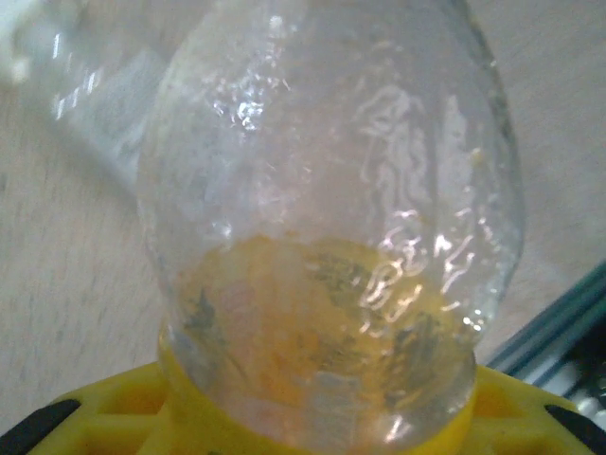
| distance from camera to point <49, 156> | 24.1 cm |
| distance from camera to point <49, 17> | 22.2 cm |
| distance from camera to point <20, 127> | 23.8 cm |
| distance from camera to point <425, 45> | 34.9 cm |
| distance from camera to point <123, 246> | 24.9 cm |
